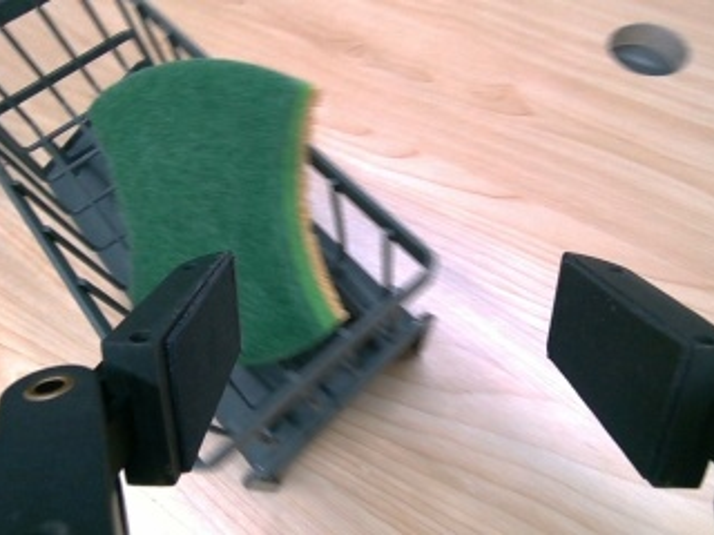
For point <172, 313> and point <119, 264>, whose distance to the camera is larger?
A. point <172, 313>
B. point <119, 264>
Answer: B
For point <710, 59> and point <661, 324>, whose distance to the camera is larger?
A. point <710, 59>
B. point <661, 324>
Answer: A
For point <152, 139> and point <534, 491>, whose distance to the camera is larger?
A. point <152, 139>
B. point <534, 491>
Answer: B
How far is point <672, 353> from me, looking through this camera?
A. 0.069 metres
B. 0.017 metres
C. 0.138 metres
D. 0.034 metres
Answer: A
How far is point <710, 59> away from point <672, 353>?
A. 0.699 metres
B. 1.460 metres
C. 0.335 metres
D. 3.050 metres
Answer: C
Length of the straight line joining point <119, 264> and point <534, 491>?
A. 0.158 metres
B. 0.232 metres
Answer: B
